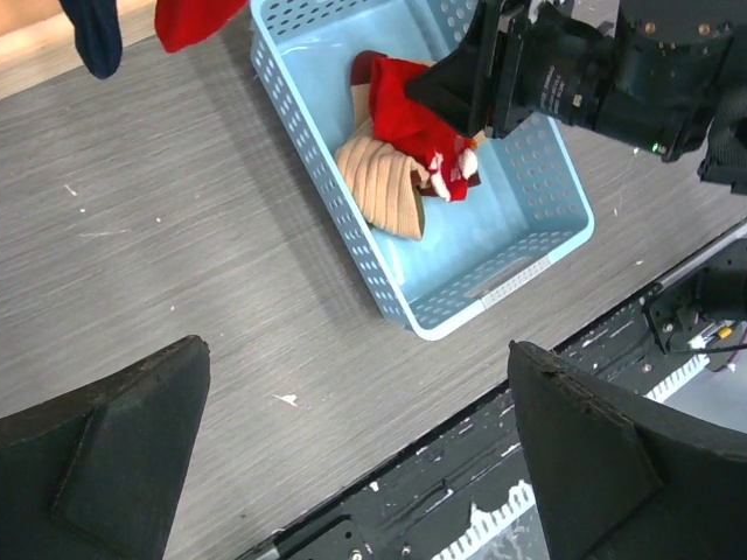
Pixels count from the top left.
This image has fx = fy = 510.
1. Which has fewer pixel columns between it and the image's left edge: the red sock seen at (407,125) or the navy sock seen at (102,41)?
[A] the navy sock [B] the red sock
A
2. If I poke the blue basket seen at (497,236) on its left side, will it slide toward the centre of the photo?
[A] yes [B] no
B
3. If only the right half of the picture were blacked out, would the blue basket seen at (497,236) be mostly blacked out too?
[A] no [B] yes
B
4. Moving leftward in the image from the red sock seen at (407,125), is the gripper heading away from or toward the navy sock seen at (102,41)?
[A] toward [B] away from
A
